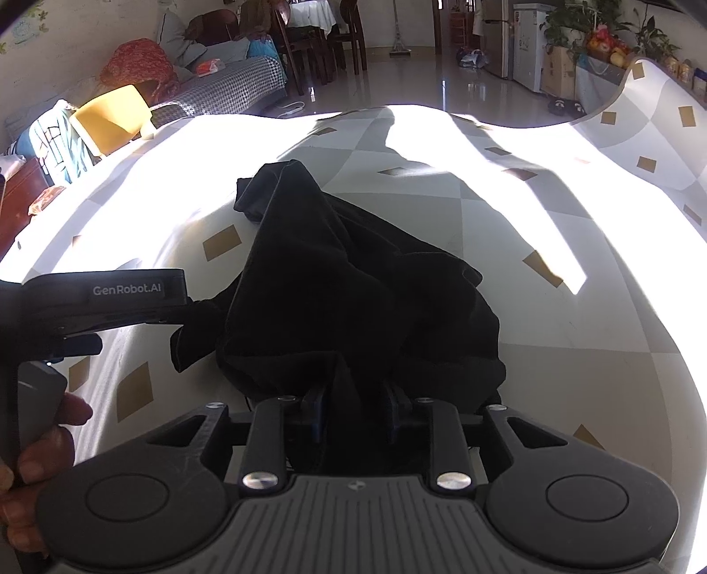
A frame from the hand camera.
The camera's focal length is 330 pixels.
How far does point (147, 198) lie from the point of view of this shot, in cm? About 49.9 centimeters
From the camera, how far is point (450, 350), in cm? About 15.8 centimeters
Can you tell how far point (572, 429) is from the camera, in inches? About 6.7 inches
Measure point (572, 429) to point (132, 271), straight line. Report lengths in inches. About 10.5 inches
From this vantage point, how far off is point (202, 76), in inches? About 50.9 inches
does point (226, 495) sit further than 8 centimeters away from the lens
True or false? False
